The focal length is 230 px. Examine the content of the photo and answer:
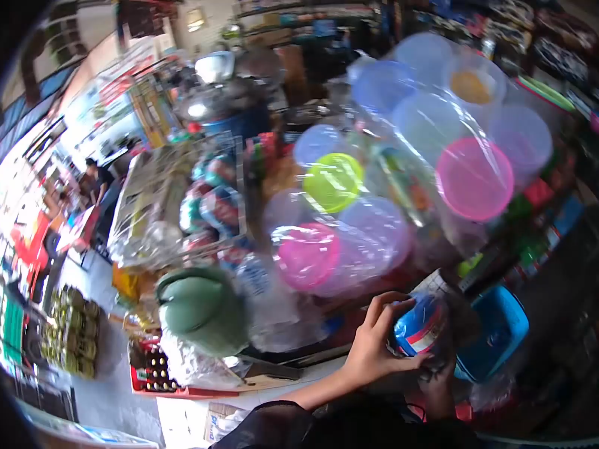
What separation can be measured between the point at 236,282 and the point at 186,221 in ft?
0.66

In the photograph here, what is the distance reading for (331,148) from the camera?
0.51 m

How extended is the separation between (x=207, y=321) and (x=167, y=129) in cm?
168.3

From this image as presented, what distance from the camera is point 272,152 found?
0.60 m

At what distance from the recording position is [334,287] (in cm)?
37.5

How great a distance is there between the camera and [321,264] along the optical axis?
0.38 meters

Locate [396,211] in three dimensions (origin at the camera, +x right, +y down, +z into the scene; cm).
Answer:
(16.1, -2.2, 36.0)

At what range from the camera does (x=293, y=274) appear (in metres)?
0.40

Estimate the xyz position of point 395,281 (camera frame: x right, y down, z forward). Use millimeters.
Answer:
(201, 121, 445)

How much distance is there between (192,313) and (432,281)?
0.35 meters

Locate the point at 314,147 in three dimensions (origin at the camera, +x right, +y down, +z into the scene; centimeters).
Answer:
(3.3, -18.2, 52.1)

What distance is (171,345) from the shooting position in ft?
2.20

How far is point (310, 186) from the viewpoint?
454 mm

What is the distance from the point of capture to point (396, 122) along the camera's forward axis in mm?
423

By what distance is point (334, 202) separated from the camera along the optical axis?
409 mm
